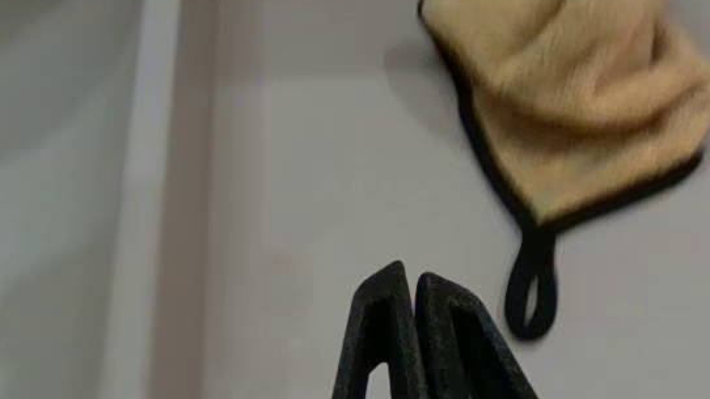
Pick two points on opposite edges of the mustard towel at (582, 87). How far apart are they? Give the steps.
Actual span ≈ 10.0 cm
Endpoints: (464, 123), (701, 53)
Apparent span = √((701 - 464)² + (123 - 53)²) = 247 px
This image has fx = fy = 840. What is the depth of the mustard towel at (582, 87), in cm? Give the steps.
Distance = focal length × actual span / apparent span = 840 × 10.0 / 247 = 34.0 cm
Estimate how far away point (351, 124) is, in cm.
37.2
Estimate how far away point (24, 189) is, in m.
0.373
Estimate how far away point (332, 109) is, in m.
0.377
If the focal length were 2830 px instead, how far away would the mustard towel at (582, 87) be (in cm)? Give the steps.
Distance = focal length × actual span / apparent span = 2830 × 10.0 / 247 = 114.6 cm
